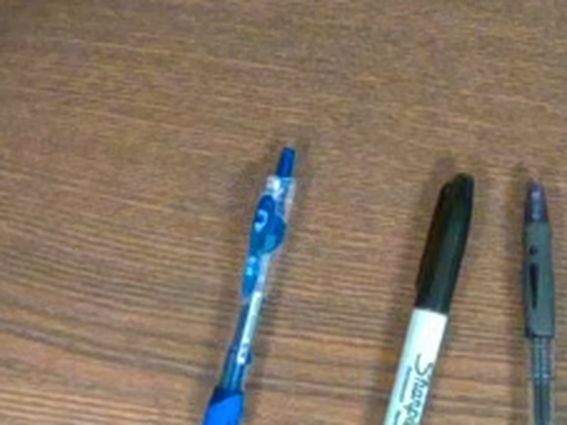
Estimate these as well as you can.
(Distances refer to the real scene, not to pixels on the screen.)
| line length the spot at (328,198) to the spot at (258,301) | 0.045 m |
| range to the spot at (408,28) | 0.307 m |
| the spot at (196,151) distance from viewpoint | 0.309 m |
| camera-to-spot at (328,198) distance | 0.299 m |
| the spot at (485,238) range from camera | 0.289 m |
